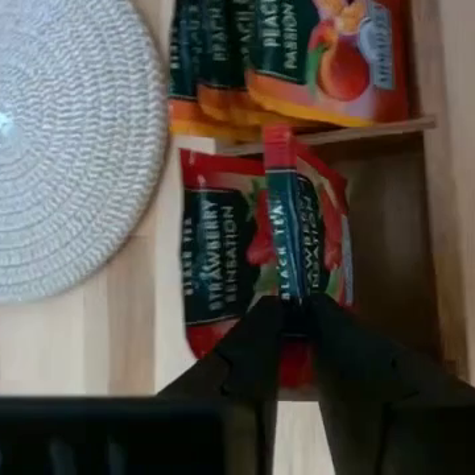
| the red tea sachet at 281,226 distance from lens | 102 mm |
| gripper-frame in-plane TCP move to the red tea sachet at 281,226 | left: 4 mm / up: 24 mm |
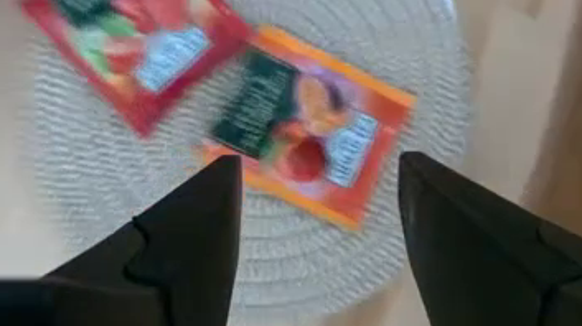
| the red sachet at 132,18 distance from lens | 219 mm |
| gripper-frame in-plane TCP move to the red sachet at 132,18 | left: 69 mm / up: 7 mm |
